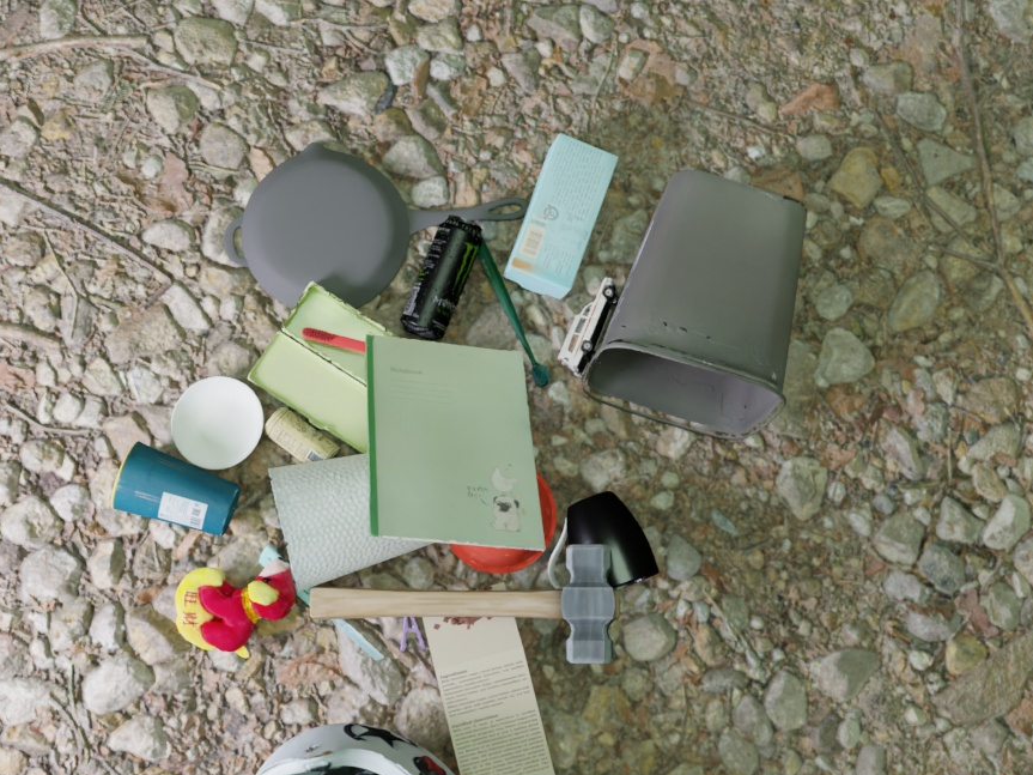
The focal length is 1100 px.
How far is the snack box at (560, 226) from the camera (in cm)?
125.0
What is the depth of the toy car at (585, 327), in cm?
124.5
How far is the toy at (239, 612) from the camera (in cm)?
117.8
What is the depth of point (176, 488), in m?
1.150
